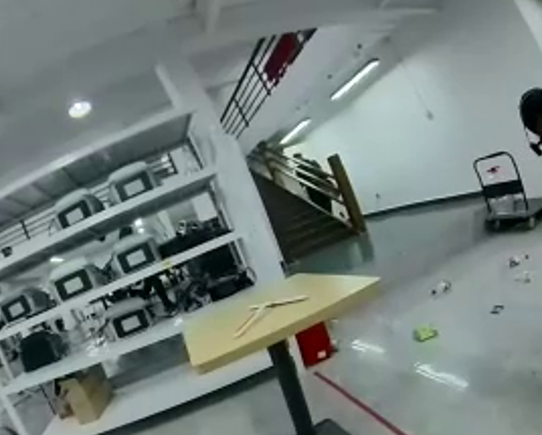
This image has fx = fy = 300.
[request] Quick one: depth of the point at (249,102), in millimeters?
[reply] 6954 millimeters.
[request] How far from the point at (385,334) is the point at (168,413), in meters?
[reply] 1.608 meters.
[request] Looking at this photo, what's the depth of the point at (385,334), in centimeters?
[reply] 213.4 centimeters.
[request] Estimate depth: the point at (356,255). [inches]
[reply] 180.7 inches.
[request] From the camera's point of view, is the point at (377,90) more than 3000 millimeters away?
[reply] Yes.
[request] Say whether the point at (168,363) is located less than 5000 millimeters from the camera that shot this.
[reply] Yes.
